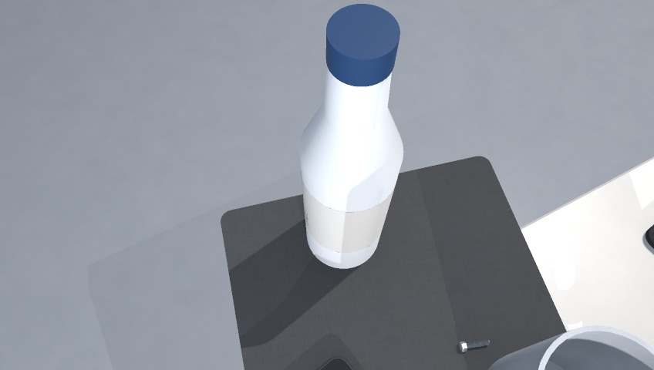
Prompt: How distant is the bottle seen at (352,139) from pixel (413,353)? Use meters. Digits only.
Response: 0.198

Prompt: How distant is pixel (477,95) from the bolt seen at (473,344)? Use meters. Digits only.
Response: 0.955

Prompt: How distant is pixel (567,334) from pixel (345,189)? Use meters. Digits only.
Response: 0.145

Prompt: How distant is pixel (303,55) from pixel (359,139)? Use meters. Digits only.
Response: 1.075

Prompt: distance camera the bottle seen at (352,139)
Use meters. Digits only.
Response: 0.240

